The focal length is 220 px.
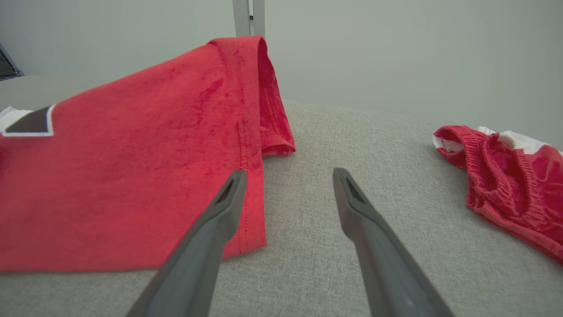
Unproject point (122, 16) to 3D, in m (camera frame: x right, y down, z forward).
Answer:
(-0.455, -0.408, 0.606)

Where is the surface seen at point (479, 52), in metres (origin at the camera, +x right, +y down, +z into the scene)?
(0.462, -0.242, 0.480)

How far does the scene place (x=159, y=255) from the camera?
0.473 feet

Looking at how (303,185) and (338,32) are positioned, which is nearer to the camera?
(303,185)

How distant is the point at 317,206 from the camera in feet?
0.620

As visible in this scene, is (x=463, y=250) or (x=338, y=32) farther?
(x=338, y=32)

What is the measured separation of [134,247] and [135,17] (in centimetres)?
72.1

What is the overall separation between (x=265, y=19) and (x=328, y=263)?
575 mm

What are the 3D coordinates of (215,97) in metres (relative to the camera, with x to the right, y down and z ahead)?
(-0.048, -0.045, 0.164)

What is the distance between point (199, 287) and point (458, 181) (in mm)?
262

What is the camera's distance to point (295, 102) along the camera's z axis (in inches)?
13.87

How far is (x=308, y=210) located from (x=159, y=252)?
0.115m

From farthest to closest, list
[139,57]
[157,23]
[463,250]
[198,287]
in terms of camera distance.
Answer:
[139,57], [157,23], [463,250], [198,287]

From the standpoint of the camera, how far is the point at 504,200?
168mm

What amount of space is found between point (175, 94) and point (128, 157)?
55mm

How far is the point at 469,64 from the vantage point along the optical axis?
1.644 ft

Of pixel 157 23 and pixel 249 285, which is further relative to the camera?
pixel 157 23

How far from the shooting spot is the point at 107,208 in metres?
0.145

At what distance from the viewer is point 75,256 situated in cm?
14.0

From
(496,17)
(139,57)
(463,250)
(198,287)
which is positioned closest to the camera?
(198,287)

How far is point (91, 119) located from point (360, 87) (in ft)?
1.960

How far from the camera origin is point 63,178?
0.142 meters

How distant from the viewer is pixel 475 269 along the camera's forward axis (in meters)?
0.155
